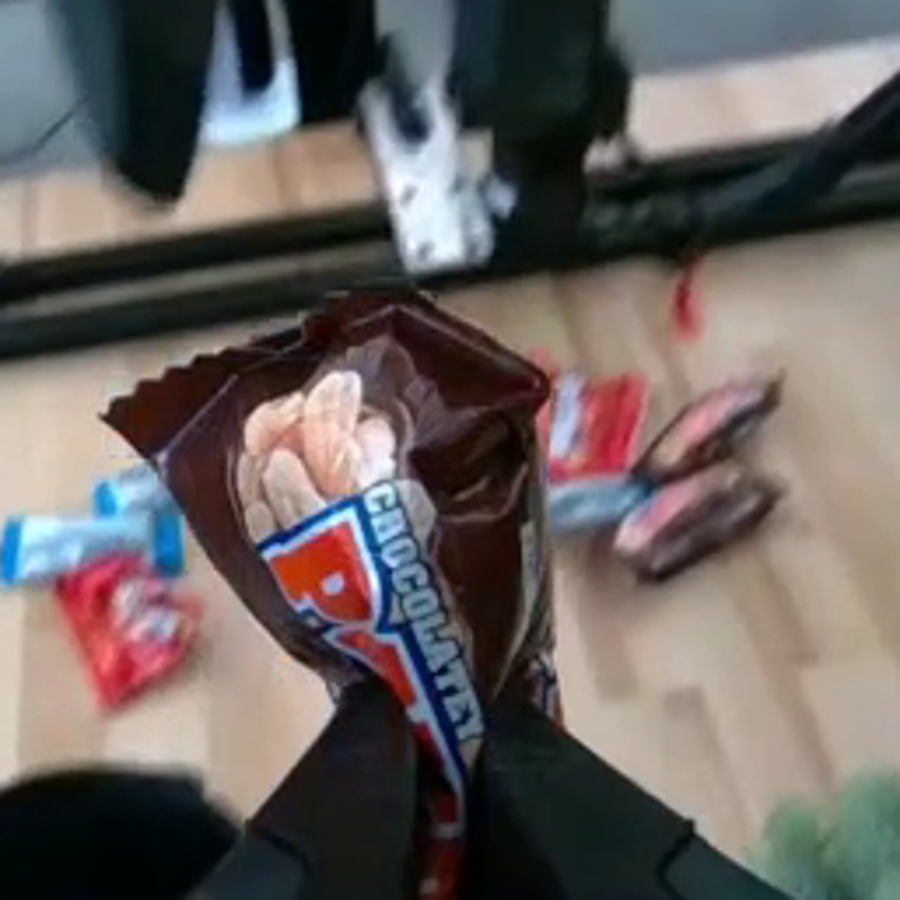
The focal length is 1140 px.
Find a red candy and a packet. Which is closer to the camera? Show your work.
Red candy: pixel (134, 621), depth ~ 53.5 cm
Packet: pixel (337, 439), depth ~ 9.9 cm
Depths: 9.9 < 53.5
Closer to the camera: packet
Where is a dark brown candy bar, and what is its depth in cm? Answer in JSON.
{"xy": [702, 509], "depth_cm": 53.8}
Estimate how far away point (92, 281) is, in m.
0.699
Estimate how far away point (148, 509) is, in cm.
58.2
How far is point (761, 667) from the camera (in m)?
0.509
